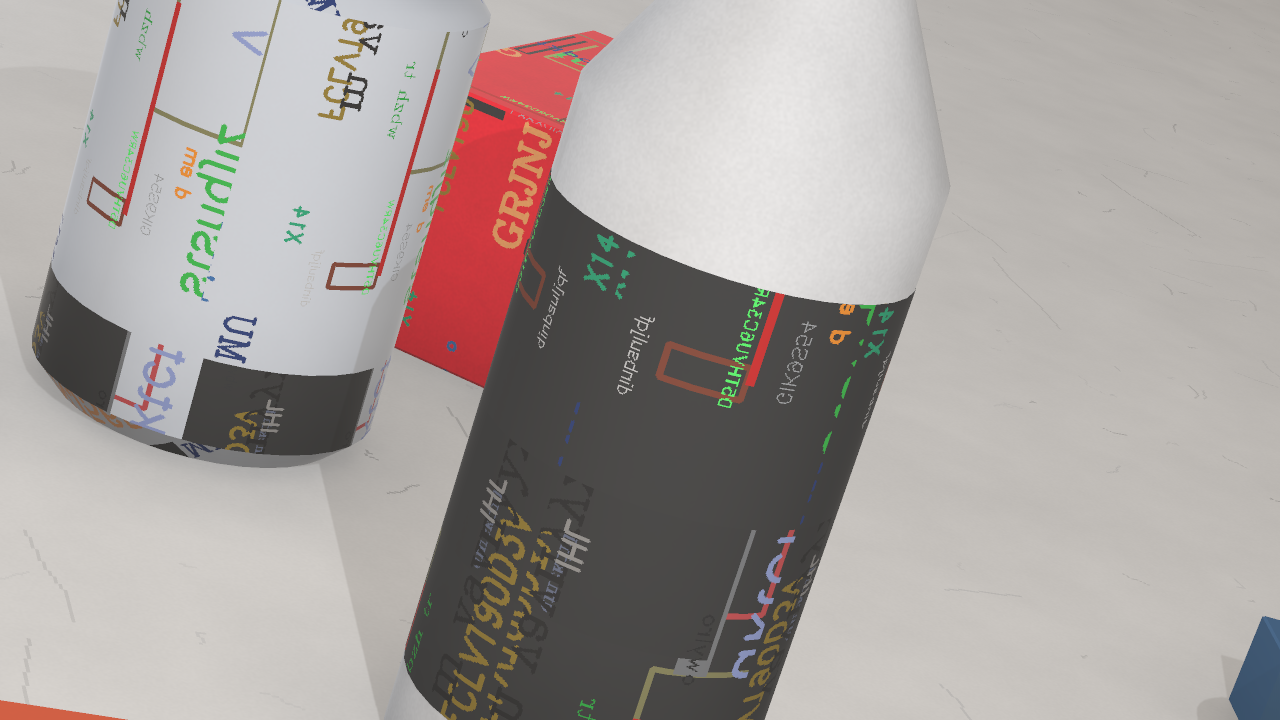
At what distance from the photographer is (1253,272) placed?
107.9cm

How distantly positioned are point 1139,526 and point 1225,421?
12.7 centimetres

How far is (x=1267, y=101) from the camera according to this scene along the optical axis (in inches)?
56.10

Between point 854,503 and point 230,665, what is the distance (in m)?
0.223

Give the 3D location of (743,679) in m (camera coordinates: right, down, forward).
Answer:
(0.018, 0.055, 0.509)

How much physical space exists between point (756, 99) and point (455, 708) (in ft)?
0.395

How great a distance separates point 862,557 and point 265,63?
0.192m

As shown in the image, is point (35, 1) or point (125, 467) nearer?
point (125, 467)

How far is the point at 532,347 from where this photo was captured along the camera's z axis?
49.6 centimetres

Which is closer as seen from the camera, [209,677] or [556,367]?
[556,367]

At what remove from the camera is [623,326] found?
0.482 m

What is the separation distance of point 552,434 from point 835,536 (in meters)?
0.214

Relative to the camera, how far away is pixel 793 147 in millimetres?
471

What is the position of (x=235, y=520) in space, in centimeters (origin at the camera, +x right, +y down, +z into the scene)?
(-8.3, 3.3, 60.1)

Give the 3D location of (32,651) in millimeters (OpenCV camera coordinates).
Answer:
(-108, 52, 522)

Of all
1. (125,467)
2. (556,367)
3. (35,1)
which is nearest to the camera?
(556,367)

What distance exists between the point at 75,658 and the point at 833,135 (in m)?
0.167

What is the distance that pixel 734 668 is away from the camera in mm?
506

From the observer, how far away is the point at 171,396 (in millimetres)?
613

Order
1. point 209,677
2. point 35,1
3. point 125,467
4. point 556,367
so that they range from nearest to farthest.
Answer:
point 556,367, point 209,677, point 125,467, point 35,1

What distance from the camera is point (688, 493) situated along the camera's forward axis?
19.19 inches

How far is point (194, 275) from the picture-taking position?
605 mm

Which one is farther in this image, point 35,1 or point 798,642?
point 35,1
